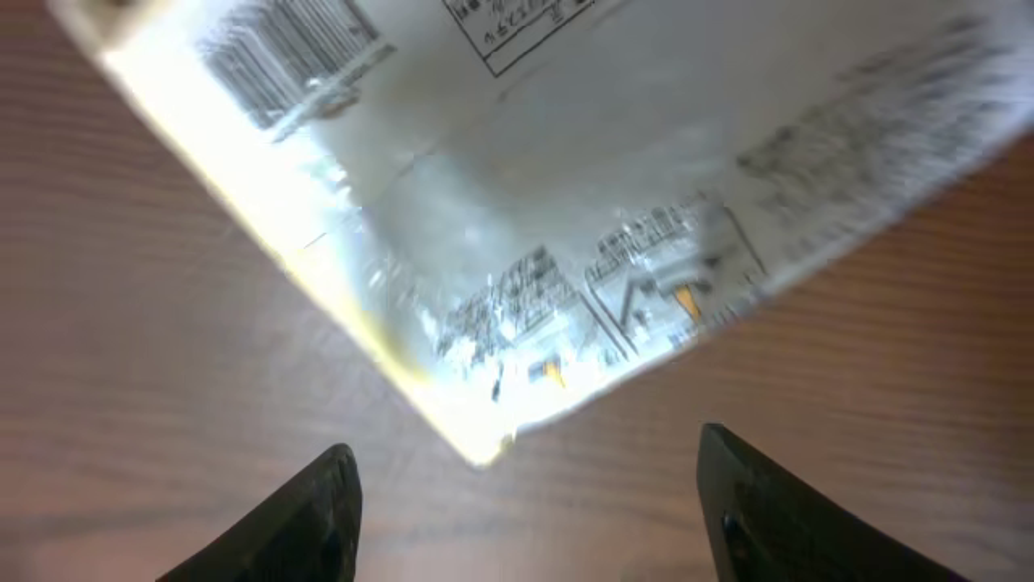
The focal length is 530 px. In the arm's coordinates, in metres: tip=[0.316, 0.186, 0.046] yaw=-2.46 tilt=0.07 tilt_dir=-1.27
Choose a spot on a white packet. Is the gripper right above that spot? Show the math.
White packet: pixel (533, 212)
Spot straight below the gripper: (509, 409)
Gap right in the picture ≈ 0.004 m
Gap up in the picture ≈ 0.044 m
Picture right, in the arm's axes = (cos(yaw), sin(yaw)) = (cos(-2.46), sin(-2.46)) = (-0.777, -0.630)
Picture up, in the arm's axes = (-sin(yaw), cos(yaw)) = (0.630, -0.777)
Move = gap right × picture right + gap up × picture up = 0.004 × (-0.777, -0.630) + 0.044 × (0.630, -0.777) = (0.025, -0.037) m
Goal = tip + move = (0.316, 0.186) + (0.025, -0.037) = (0.341, 0.149) m
Distance to move = √(0.025² + (-0.037)²) = 0.045 m
Lined up (within 0.02 m)? 0.045 ≥ 0.02, so no
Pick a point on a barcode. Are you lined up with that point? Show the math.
Barcode: pixel (293, 57)
Spot straight below the gripper: (509, 409)
Gap right in the picture ≈ -0.034 m
Gap up in the picture ≈ 0.070 m
Picture right, in the arm's axes = (cos(yaw), sin(yaw)) = (cos(-2.46), sin(-2.46)) = (-0.777, -0.630)
Picture up, in the arm's axes = (-sin(yaw), cos(yaw)) = (0.630, -0.777)
Move = gap right × picture right + gap up × picture up = -0.034 × (-0.777, -0.630) + 0.070 × (0.630, -0.777) = (0.071, -0.033) m
Goal = tip + move = (0.316, 0.186) + (0.071, -0.033) = (0.387, 0.153) m
Distance to move = √(0.071² + (-0.033)²) = 0.078 m
Lined up (within 0.02 m)? 0.078 ≥ 0.02, so no
